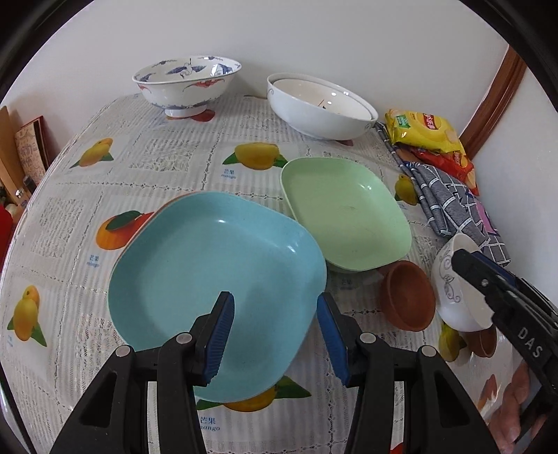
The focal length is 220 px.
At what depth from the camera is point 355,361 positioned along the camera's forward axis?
0.222ft

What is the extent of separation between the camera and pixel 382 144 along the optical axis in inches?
14.72

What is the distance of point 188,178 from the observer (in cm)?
21.6

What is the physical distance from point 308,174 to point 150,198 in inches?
7.09

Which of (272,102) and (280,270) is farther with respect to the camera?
(272,102)

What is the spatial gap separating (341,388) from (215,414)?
10.3cm

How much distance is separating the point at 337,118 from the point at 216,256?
232mm

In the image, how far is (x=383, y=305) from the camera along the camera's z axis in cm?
17.1

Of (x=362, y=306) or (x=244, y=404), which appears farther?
(x=362, y=306)

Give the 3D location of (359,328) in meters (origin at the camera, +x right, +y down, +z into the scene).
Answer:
(0.036, 0.036, 0.082)

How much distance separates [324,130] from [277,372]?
29.6 centimetres

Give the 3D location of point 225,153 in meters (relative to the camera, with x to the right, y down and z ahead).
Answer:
(-0.061, -0.109, 0.240)

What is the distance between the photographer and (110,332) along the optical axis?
0.125 m

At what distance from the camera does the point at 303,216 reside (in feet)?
0.729

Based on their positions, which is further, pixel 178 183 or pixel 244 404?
pixel 178 183

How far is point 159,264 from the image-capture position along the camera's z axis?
15.3 cm

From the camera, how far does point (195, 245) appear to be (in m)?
0.169

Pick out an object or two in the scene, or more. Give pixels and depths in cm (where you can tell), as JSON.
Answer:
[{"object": "fruit-printed counter", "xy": [150, 164], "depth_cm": 21.6}, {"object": "light-blue square plastic plate", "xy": [216, 290]}]
